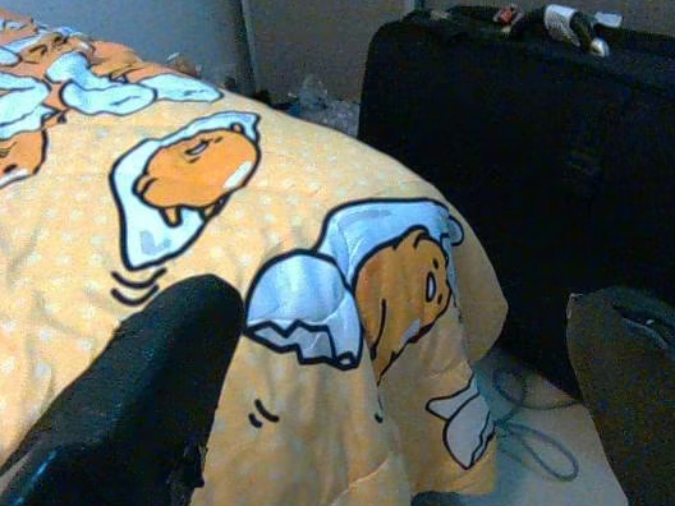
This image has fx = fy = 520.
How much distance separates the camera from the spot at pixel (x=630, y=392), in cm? about 7.5 centimeters
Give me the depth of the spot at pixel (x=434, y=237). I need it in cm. about 52.5 centimeters
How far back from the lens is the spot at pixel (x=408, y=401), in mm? about 560 millimeters
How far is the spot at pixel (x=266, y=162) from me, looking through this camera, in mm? about 529 millimeters
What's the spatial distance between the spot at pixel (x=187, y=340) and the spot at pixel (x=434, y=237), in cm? about 46.4 centimeters
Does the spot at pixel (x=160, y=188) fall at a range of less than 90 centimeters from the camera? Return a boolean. true
